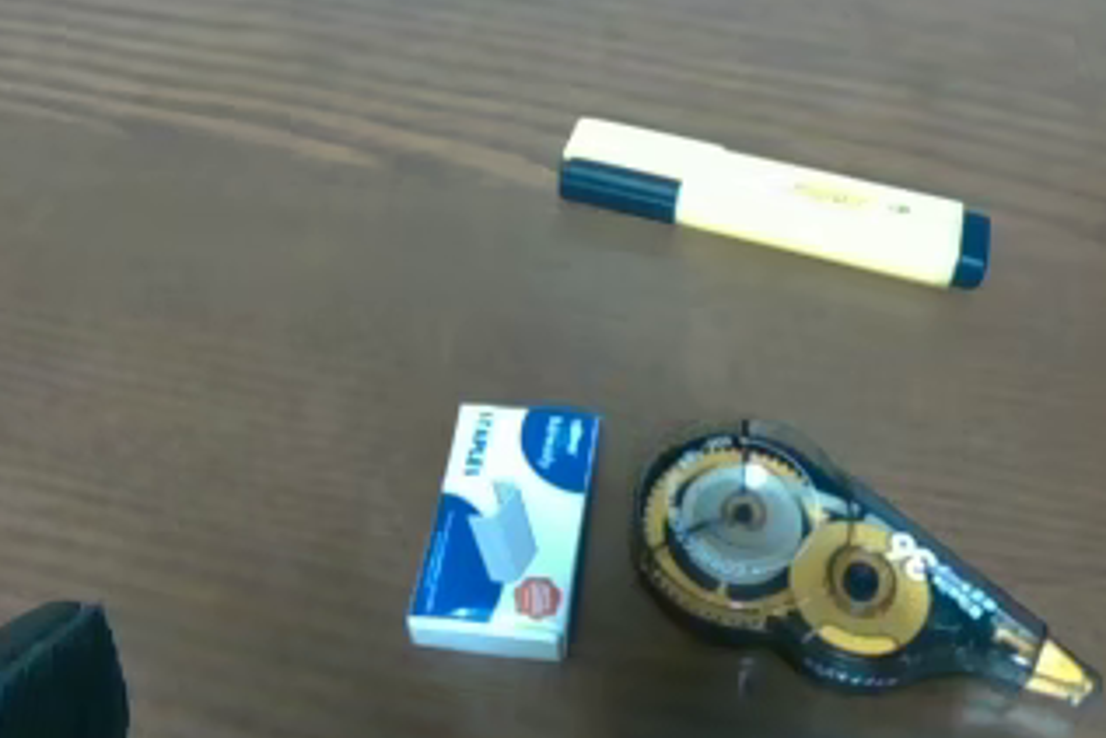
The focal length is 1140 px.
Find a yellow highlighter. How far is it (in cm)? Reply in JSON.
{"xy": [638, 173], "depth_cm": 30.8}
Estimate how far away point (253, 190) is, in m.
0.313
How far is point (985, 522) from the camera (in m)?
0.256
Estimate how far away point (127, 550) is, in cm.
23.8
